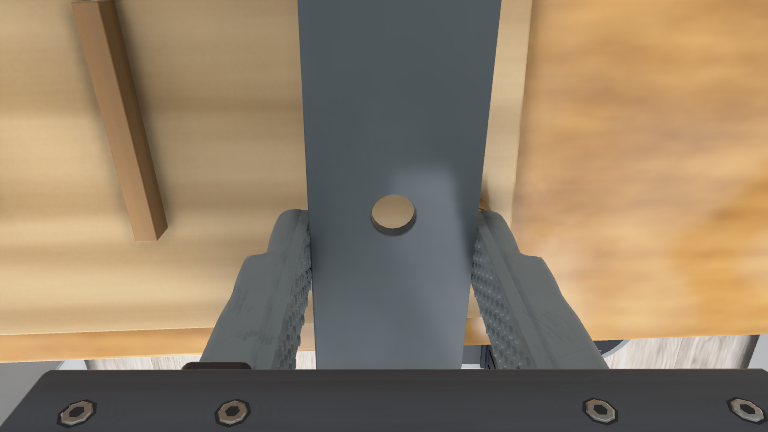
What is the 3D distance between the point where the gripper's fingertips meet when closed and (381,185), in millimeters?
28

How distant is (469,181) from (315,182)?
43 millimetres

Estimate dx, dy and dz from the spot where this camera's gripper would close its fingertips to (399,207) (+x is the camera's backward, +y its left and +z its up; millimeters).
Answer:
(-73, -5, 11)

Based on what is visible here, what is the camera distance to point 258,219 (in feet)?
0.781

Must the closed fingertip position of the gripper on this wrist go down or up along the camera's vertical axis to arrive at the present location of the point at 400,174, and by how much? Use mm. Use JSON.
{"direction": "up", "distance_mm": 18}

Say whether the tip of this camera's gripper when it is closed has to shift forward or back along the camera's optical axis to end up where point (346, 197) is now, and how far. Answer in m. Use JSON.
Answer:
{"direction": "back", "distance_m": 0.022}

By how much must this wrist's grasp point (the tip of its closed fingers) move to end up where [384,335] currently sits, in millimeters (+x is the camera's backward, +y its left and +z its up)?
(1, 2, -32)

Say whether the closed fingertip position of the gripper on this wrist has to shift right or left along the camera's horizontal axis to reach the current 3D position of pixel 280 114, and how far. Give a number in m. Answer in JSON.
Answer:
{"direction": "left", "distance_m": 0.047}

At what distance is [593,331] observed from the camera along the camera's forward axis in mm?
283

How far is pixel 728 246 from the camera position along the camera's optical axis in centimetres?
26.1

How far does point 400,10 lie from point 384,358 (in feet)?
0.353

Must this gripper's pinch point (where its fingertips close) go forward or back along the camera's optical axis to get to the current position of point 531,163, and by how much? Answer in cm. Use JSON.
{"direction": "forward", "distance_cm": 7.5}

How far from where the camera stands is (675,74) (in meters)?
0.223

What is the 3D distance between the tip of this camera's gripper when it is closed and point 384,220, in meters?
0.076

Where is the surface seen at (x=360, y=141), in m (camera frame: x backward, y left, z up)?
(-0.135, 0.006, 0.020)

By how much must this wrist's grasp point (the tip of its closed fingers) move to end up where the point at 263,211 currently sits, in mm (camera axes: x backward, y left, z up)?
(-73, 59, 9)

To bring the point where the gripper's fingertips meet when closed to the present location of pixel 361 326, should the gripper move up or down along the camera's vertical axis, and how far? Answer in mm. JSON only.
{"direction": "down", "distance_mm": 29}

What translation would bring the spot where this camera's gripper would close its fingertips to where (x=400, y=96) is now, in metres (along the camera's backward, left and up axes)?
(0.034, -0.002, 0.038)

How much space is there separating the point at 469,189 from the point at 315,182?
0.142ft

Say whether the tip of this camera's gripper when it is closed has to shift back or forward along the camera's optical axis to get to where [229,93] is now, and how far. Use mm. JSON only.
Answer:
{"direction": "forward", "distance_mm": 49}
